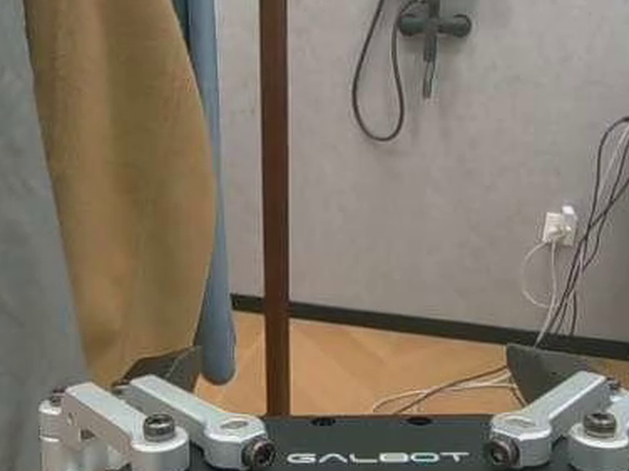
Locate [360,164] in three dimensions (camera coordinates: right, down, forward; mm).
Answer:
(136, -211, 1935)

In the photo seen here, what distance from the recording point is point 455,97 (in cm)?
180.5

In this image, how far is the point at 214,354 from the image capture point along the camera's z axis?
744 millimetres

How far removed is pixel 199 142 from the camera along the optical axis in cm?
55.1

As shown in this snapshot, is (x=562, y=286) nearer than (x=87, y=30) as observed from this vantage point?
No

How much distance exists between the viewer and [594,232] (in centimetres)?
182.5

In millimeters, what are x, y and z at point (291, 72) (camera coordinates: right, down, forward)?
(-65, -475, 1895)

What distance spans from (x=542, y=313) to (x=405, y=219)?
1.607 feet

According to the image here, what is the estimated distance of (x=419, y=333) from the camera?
2.058 m

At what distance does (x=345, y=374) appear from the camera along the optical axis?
1839 mm

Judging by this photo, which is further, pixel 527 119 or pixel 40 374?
pixel 527 119

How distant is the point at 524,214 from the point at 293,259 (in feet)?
2.335

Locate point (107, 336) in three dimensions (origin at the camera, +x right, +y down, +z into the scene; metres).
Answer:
(-0.167, 0.081, 0.538)

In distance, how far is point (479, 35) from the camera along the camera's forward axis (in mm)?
1737

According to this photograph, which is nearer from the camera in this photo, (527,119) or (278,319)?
(278,319)

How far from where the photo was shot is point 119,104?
0.516m

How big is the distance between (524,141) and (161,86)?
1.462 m

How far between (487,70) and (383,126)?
32.3cm

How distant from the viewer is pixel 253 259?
6.985ft

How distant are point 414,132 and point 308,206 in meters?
0.394

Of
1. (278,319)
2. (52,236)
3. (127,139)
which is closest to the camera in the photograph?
(52,236)

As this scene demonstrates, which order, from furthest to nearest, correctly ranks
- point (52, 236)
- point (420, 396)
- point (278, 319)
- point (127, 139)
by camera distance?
point (420, 396)
point (278, 319)
point (127, 139)
point (52, 236)

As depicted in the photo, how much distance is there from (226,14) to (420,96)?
1.984ft
